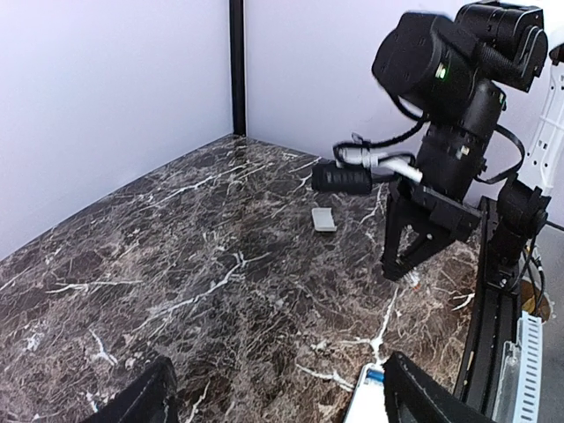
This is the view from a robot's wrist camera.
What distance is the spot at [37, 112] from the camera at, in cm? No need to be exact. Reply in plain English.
The depth of the spot at [37, 112] is 43cm.

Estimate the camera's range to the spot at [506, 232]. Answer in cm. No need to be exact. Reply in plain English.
Looking through the camera, the spot at [506, 232] is about 39cm away.

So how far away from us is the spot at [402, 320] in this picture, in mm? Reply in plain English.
The spot at [402, 320] appears at a camera distance of 348mm.

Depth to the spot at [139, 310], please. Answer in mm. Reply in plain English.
The spot at [139, 310] has a depth from the camera of 359mm.

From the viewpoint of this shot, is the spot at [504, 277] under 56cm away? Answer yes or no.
yes

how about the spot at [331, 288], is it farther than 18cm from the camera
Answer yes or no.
yes

